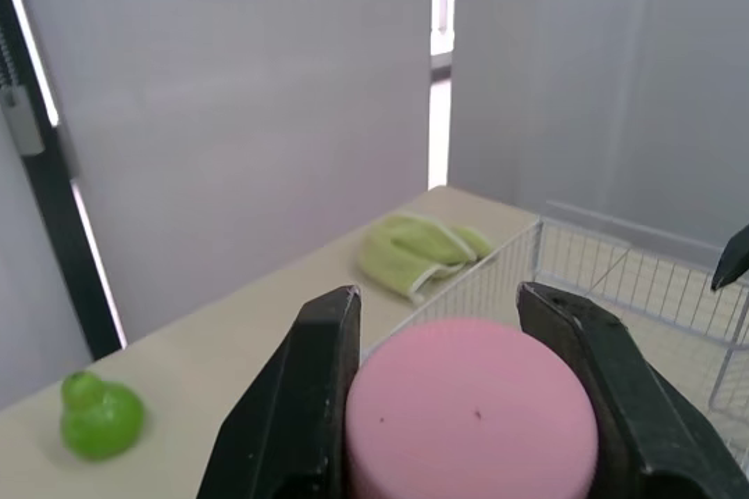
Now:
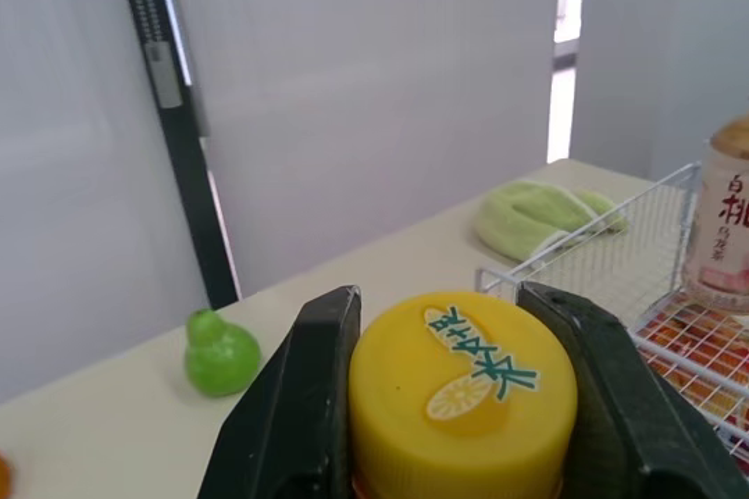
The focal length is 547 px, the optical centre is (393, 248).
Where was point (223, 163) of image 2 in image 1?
[96, 206]
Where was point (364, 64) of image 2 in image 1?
[243, 100]
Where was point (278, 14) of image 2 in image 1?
[150, 54]
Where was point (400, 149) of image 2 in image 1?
[284, 181]
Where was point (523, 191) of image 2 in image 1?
[401, 225]
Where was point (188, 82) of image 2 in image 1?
[53, 126]
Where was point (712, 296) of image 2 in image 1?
hidden
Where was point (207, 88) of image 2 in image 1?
[75, 130]
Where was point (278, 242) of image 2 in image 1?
[160, 282]
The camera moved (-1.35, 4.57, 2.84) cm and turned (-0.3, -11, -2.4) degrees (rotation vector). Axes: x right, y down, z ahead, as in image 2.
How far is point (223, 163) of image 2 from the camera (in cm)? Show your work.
Match in image 1: (96, 206)
Lens distortion: small
Corrected for the turn = (96, 206) rotated by (0.3, 11, 2.4) degrees = (222, 197)
Disparity in y = 197 - 163 = 34 px
Pixels from centre = 197 - 248 = -51 px
Depth = (focal length * move down - pixels from centre * move ahead) / disparity = (547 * 4.57 - (-51) * 2.84) / 34 = (2499.79 - (-144.84)) / 34 = 2644.63 / 34 = 77.8 cm
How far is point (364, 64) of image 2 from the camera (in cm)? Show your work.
Match in image 1: (243, 100)
Lens distortion: small
Corrected for the turn = (243, 100) rotated by (0.3, 11, 2.4) degrees = (357, 98)
Disparity in y = 98 - 64 = 34 px
Pixels from centre = 98 - 248 = -150 px
Depth = (focal length * move down - pixels from centre * move ahead) / disparity = (547 * 4.57 - (-150) * 2.84) / 34 = (2499.79 - (-426)) / 34 = 2925.79 / 34 = 86.1 cm
